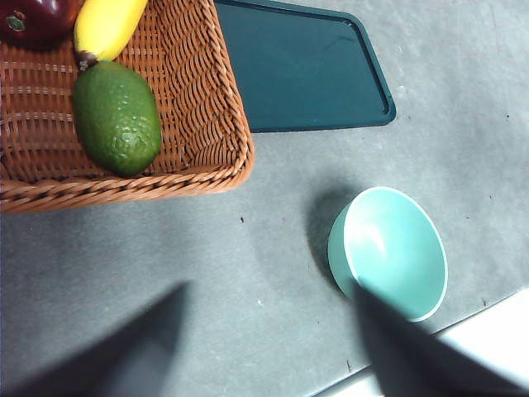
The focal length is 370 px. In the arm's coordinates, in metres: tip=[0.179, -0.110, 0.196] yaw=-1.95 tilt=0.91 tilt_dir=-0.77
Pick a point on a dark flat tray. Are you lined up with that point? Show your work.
Dark flat tray: pixel (302, 74)
Where the gripper would land, going straight down: (159, 342)
Error right in the picture ≈ 0.119 m
Error up in the picture ≈ 0.292 m
Picture right, in the arm's axes = (cos(yaw), sin(yaw)) = (cos(-1.95), sin(-1.95)) = (-0.370, -0.929)
Picture up, in the arm's axes = (-sin(yaw), cos(yaw)) = (0.929, -0.370)
Move = error right · picture right + error up · picture up = 0.119 · (-0.370, -0.929) + 0.292 · (0.929, -0.370) = (0.227, -0.219) m
Goal = tip + move = (0.179, -0.110) + (0.227, -0.219) = (0.406, -0.329) m
Length of the move = √(0.227² + (-0.219)²) = 0.315 m
Lined up (within 0.02 m)? 0.315 ≥ 0.02, so no
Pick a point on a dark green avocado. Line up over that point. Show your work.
Dark green avocado: pixel (117, 117)
Where the gripper would land, going straight down: (159, 342)
Error right in the picture ≈ -0.058 m
Error up in the picture ≈ 0.127 m
Picture right, in the arm's axes = (cos(yaw), sin(yaw)) = (cos(-1.95), sin(-1.95)) = (-0.370, -0.929)
Picture up, in the arm's axes = (-sin(yaw), cos(yaw)) = (0.929, -0.370)
Move = error right · picture right + error up · picture up = -0.058 · (-0.370, -0.929) + 0.127 · (0.929, -0.370) = (0.139, 0.007) m
Goal = tip + move = (0.179, -0.110) + (0.139, 0.007) = (0.318, -0.103) m
Length of the move = √(0.139² + 0.007²) = 0.139 m
Already lined up (within 0.02 m)? 0.139 ≥ 0.02, so no
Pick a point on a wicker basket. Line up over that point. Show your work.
Wicker basket: pixel (207, 157)
Where the gripper would land, going straight down: (159, 342)
Error right in the picture ≈ 0.012 m
Error up in the picture ≈ 0.137 m
Picture right, in the arm's axes = (cos(yaw), sin(yaw)) = (cos(-1.95), sin(-1.95)) = (-0.370, -0.929)
Picture up, in the arm's axes = (-sin(yaw), cos(yaw)) = (0.929, -0.370)
Move = error right · picture right + error up · picture up = 0.012 · (-0.370, -0.929) + 0.137 · (0.929, -0.370) = (0.123, -0.062) m
Goal = tip + move = (0.179, -0.110) + (0.123, -0.062) = (0.302, -0.172) m
Length of the move = √(0.123² + (-0.062)²) = 0.138 m
Already lined up (within 0.02 m)? 0.138 ≥ 0.02, so no
